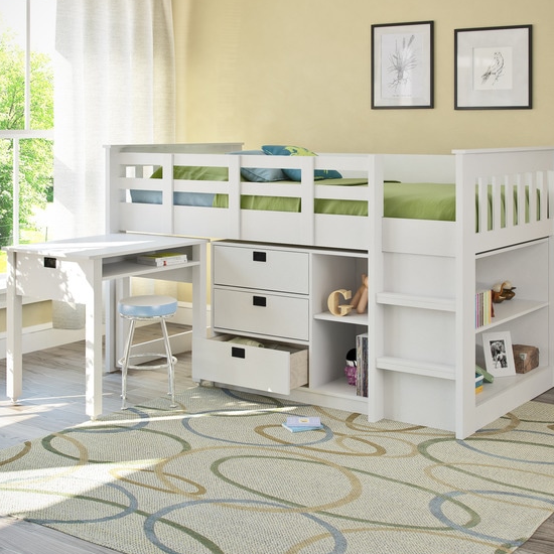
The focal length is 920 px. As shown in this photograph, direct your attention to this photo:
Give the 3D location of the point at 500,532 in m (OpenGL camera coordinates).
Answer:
(0.60, -0.68, -2.46)

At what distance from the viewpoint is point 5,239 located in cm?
464

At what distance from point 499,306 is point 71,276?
67.8 inches

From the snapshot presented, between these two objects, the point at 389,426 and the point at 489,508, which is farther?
the point at 389,426

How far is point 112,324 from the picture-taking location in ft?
13.5

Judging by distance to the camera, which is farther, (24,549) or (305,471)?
(305,471)

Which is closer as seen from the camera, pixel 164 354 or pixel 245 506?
pixel 245 506

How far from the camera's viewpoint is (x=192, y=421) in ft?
11.2

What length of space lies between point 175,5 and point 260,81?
0.70 metres

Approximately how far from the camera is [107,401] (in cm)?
367

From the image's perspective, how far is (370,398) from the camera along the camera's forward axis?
3419mm

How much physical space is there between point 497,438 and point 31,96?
2835 mm

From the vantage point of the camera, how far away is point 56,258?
134 inches

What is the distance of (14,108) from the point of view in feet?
14.9

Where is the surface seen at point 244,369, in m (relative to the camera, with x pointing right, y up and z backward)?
(-0.13, -0.37, -3.67)

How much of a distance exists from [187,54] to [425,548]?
341 centimetres

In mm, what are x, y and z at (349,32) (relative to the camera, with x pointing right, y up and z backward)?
(350, 1188, -4465)

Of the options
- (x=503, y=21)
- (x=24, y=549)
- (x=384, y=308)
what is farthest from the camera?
(x=503, y=21)

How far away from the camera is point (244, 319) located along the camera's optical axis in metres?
3.78

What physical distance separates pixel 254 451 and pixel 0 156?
2.25 m

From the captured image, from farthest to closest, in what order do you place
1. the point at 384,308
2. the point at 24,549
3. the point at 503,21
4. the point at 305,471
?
the point at 503,21 > the point at 384,308 > the point at 305,471 > the point at 24,549

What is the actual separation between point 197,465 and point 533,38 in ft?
7.69

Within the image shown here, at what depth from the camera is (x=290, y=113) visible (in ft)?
15.5
